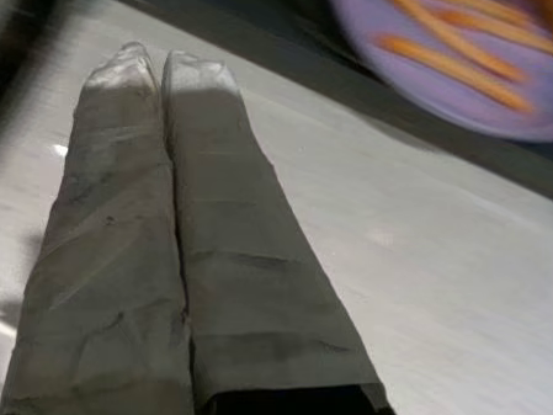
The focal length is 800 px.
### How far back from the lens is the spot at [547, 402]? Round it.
That's 53 cm.

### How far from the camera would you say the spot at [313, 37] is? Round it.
The camera is 48 cm from the spot at [313, 37].

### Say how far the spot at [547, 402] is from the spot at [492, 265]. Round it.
Around 8 cm, point to point.

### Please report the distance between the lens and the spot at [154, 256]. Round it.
Around 9 cm.

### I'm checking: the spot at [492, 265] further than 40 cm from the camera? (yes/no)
Yes

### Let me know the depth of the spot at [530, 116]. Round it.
Close to 46 cm.

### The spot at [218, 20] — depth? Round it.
The spot at [218, 20] sits about 48 cm away.

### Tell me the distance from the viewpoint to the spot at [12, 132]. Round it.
Close to 45 cm.

